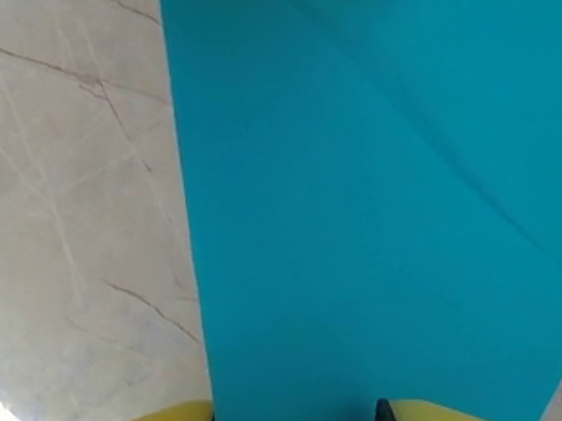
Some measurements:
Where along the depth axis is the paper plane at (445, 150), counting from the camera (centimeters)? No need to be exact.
approx. 12 centimeters

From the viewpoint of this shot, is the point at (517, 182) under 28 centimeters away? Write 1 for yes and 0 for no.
1

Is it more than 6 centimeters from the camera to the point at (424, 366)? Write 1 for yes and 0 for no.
1

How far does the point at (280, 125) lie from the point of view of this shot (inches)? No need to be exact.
approx. 4 inches

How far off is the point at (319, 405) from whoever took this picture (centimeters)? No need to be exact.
approx. 11 centimeters

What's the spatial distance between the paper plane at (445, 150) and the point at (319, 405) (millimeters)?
approx. 46 millimeters

